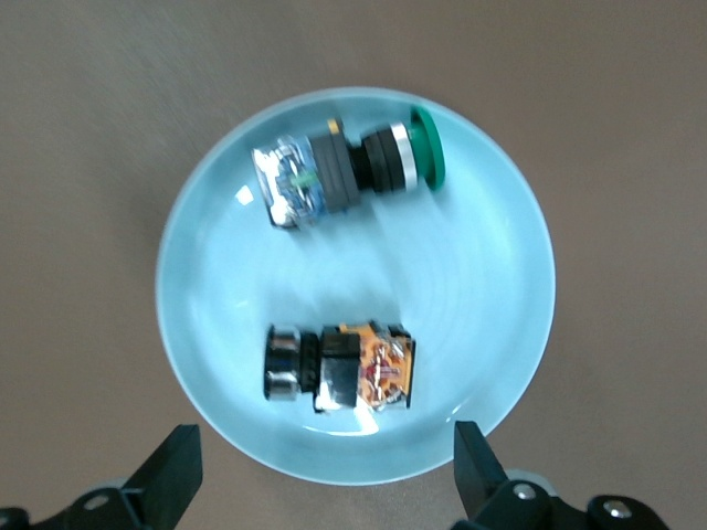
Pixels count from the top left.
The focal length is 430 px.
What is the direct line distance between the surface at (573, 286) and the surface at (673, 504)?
14.2 cm
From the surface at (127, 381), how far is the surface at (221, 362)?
4.9 cm
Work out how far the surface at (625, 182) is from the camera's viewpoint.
22.1 cm
